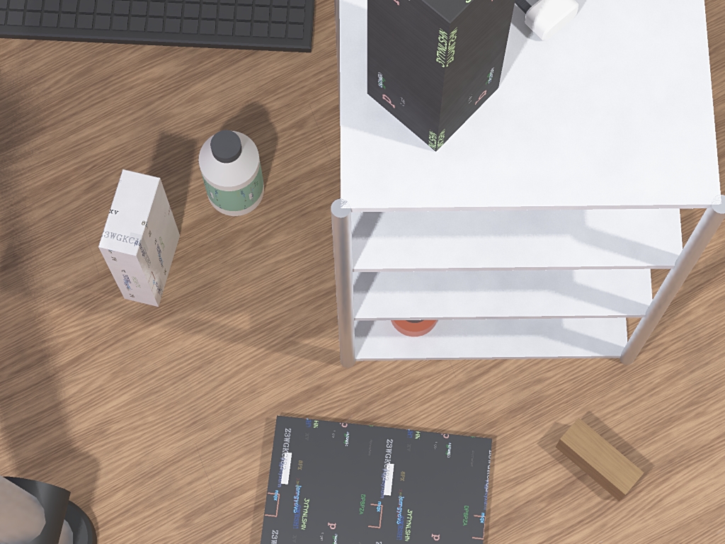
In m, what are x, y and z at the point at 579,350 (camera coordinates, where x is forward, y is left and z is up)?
(1.613, -0.220, -0.079)

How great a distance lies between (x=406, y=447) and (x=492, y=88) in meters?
0.49

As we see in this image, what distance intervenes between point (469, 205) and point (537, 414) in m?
0.47

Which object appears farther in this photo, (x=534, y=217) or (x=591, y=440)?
(x=591, y=440)

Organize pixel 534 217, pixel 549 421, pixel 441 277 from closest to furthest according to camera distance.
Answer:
pixel 534 217 → pixel 441 277 → pixel 549 421

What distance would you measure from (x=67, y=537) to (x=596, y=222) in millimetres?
582

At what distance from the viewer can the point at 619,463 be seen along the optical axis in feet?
5.07

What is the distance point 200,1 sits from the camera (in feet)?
5.67

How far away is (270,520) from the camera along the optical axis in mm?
1551

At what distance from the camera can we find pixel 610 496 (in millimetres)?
1576

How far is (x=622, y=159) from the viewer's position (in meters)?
1.20

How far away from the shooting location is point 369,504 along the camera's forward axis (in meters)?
1.55

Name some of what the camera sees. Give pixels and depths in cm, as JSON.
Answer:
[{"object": "block", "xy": [599, 459], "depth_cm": 154.8}]

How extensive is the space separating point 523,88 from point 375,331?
0.46 m

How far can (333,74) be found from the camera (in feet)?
5.63

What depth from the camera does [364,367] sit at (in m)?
1.62

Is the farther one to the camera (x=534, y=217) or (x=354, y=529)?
(x=354, y=529)

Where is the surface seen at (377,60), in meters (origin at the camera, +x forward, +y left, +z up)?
(1.143, -0.011, 0.152)
